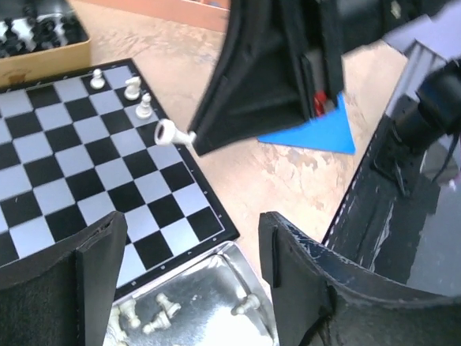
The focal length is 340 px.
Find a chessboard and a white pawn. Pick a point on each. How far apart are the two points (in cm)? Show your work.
Chessboard: at (13, 163), depth ≈ 34.7 cm
White pawn: at (170, 307), depth ≈ 32.9 cm
Difference across the image ≈ 21.7 cm
Depth difference = 34.7 - 32.9 = 1.8 cm
Straight-line distance = √(difference across the image² + depth difference²) = √(21.7² + 1.8²) = 21.8 cm
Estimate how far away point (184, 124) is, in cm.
45.2
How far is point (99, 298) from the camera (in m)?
0.110
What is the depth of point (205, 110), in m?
0.232
